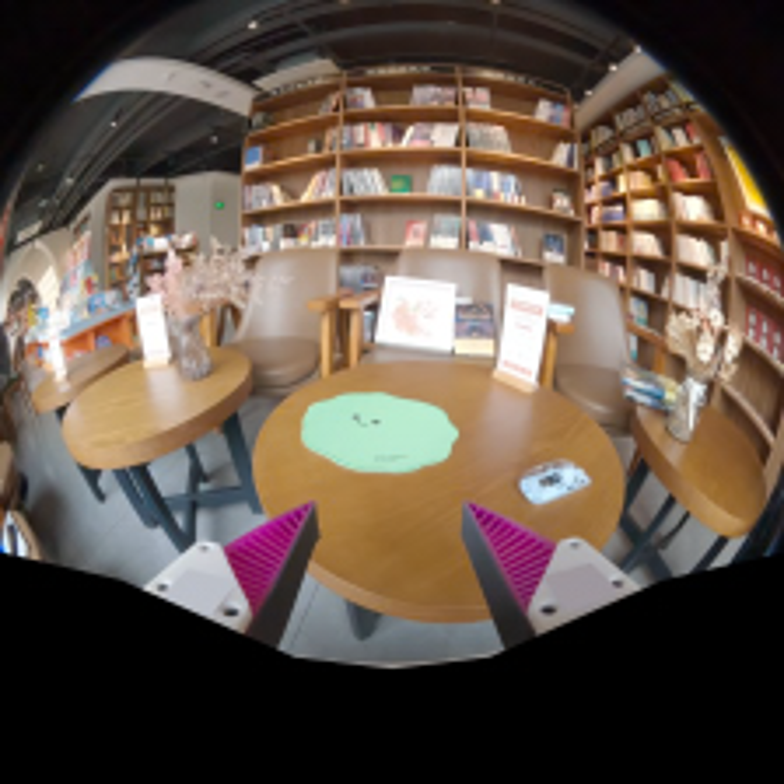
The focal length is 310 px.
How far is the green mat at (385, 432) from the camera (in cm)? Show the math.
True span ≈ 24.6 cm
Endpoints: (302, 432), (456, 432)
Span in the image = 456 − 302 = 154 px
Depth = focal length × true span ÷ span in the image = 310 × 24.6 ÷ 154 = 49.5 cm
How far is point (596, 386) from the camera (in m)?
0.91
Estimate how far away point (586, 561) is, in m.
0.08
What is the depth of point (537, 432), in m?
0.48
